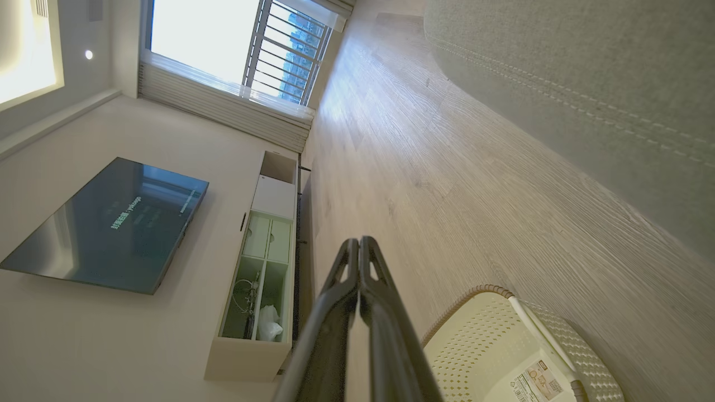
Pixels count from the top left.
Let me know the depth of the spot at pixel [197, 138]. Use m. Approx. 3.021 m.
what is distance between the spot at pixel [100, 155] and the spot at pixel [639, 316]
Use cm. Approx. 311.4 cm.
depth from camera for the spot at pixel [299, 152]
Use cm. Approx. 384.9 cm.
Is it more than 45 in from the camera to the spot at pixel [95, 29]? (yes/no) Yes.
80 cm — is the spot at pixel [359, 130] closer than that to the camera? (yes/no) No.
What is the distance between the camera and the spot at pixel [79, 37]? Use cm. Approx. 239.2 cm.
